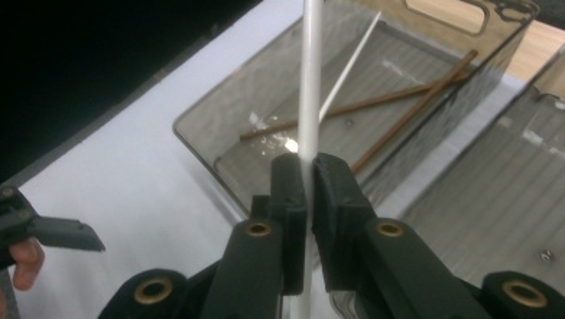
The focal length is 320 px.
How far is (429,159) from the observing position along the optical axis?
0.276 m

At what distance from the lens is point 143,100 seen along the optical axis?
39.9cm

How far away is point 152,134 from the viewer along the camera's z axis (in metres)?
0.367

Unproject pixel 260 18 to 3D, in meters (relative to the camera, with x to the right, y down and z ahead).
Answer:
(-0.029, -0.192, 0.423)

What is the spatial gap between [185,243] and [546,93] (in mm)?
351

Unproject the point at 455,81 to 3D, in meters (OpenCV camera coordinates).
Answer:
(0.164, -0.074, 0.297)

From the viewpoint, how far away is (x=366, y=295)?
0.227 ft

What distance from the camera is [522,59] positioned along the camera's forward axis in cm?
30.1

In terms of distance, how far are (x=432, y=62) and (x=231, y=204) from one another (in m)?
0.248

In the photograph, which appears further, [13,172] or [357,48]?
[13,172]

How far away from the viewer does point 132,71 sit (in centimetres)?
114.8

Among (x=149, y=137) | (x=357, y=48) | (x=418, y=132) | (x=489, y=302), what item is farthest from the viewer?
(x=149, y=137)

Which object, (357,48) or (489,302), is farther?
(357,48)

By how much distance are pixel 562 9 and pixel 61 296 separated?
1630 mm

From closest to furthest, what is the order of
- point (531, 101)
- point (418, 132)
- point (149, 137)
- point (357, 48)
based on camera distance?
point (418, 132) < point (531, 101) < point (357, 48) < point (149, 137)

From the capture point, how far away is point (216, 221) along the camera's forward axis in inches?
11.71

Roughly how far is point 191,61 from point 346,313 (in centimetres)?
36.0

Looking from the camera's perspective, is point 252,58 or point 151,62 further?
point 151,62

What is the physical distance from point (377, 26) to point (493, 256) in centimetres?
26.3

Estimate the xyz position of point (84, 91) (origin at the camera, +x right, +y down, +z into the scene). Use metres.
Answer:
(-0.695, -0.239, 1.085)

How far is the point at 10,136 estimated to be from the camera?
1.039 meters

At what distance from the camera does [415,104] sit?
0.291m

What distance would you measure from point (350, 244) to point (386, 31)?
13.52 inches
